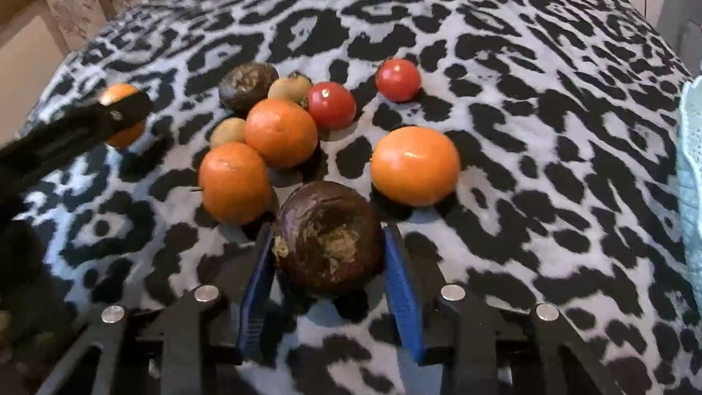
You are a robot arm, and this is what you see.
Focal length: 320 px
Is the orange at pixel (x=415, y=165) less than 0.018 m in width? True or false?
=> false
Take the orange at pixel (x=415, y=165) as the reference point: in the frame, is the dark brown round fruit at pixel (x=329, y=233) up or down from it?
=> down
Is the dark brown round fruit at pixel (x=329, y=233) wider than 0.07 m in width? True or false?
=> false
